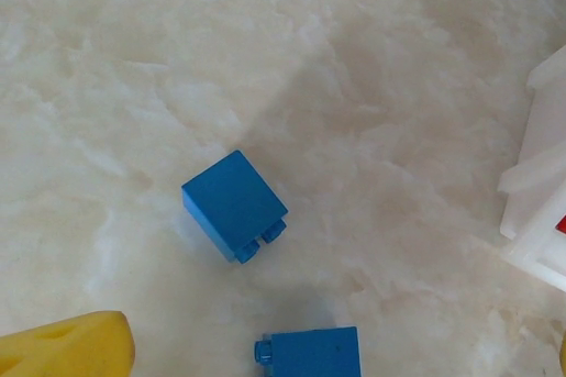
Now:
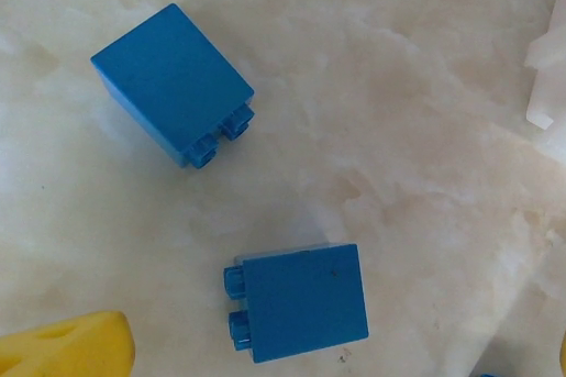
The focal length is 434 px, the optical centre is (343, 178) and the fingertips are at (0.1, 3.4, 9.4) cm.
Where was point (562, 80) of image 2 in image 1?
[526, 203]
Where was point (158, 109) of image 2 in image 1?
[222, 221]
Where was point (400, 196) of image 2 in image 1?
[395, 291]
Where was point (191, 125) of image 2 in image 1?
[243, 232]
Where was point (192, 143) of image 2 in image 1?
[243, 246]
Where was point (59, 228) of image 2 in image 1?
[138, 303]
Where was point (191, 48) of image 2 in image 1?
[247, 180]
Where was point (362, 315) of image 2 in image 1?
out of view
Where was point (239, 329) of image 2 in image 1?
out of view
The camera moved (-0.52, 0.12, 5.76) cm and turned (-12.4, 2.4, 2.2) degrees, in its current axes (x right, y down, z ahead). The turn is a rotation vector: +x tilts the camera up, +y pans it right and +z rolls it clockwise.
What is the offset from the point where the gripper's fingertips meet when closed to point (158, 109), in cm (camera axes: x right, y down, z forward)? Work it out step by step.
In image 1: (222, 221)
Lens distortion: small
Corrected for the turn = (222, 221) rotated by (12.4, -2.4, -2.2) degrees = (202, 132)
Shift in x = 202 - 158 = 44 px
Pixels from centre = 202 - 343 = -141 px
Depth = (focal length * move right - pixels from centre * move ahead) / shift = (434 * (-0.52) - (-141) * 5.76) / 44 = (-225.68 - (-812.16)) / 44 = 586.48 / 44 = 13.3 cm
Right of the camera = (x - centre x) * depth / focal length = (158 - 343) * 13.3 / 434 = -5.7 cm
Down from the camera = (y - centre y) * depth / focal length = (109 - 178) * 13.3 / 434 = -2.1 cm
Offset = (right, down, depth) - fingertips = (-5.7, -2.1, 13.3) - (0.1, 3.4, 9.4) = (-5.8, -5.5, 3.9) cm
Between the fingers? no
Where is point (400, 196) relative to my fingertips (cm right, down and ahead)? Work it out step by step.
In image 1: (395, 291)
Lens distortion: small
Corrected for the turn = (395, 291) rotated by (12.4, -2.4, -2.2) degrees = (378, 193)
Shift in x = 378 - 400 = -22 px
Pixels from centre = 378 - 343 = 35 px
Depth = (focal length * move right - pixels from centre * move ahead) / shift = (434 * (-0.52) - 35 * 5.76) / (-22) = (-225.68 - 201.6) / (-22) = -427.28 / (-22) = 19.4 cm
Right of the camera = (x - centre x) * depth / focal length = (400 - 343) * 19.4 / 434 = 2.5 cm
Down from the camera = (y - centre y) * depth / focal length = (196 - 178) * 19.4 / 434 = 0.8 cm
Offset = (right, down, depth) - fingertips = (2.5, 0.8, 19.4) - (0.1, 3.4, 9.4) = (2.4, -2.6, 10.0) cm
Between the fingers? no
